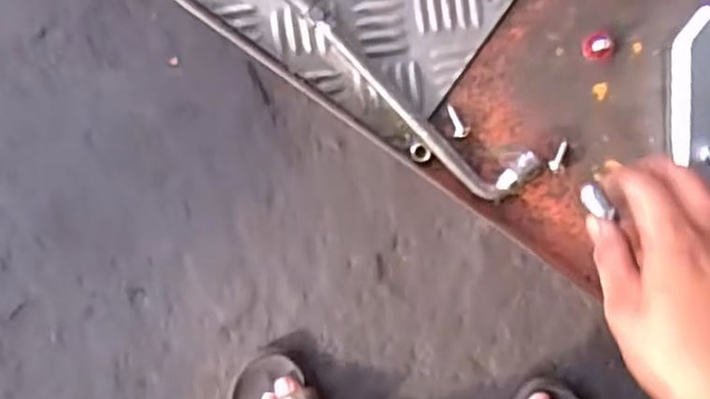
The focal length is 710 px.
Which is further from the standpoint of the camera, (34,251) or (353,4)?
(34,251)

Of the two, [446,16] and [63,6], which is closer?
[446,16]

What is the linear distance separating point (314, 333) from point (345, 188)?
183mm

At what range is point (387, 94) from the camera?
0.431 meters

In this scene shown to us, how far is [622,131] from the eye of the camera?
1.446 ft

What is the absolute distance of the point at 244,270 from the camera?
87.5 cm

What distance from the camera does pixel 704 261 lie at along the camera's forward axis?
1.011 ft

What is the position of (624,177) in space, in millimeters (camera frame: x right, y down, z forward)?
(140, -11, 354)

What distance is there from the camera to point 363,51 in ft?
1.411

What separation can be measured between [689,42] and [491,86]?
0.121 meters

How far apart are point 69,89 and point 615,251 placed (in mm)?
687

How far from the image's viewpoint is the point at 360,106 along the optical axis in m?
0.435

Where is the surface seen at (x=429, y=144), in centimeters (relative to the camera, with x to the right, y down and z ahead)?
(4.8, -3.4, 43.3)

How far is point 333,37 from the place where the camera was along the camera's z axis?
0.421 meters

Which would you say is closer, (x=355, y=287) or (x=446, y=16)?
(x=446, y=16)

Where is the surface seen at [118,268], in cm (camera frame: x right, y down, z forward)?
(-27.7, 8.3, 87.3)

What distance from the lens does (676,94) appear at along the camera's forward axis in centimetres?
42.4

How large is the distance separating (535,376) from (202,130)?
0.513 meters

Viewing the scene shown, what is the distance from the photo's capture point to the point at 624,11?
1.417ft

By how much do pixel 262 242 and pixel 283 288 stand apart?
0.202ft

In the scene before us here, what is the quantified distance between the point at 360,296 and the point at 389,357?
0.085m
